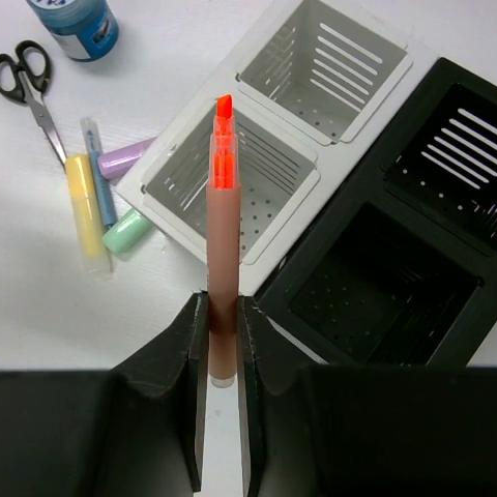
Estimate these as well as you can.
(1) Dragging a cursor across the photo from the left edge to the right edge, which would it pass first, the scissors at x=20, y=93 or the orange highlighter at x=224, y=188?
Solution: The scissors.
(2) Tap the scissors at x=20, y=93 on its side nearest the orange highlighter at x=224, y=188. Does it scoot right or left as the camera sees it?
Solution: Left.
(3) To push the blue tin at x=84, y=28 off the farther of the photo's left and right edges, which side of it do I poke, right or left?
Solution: Left.
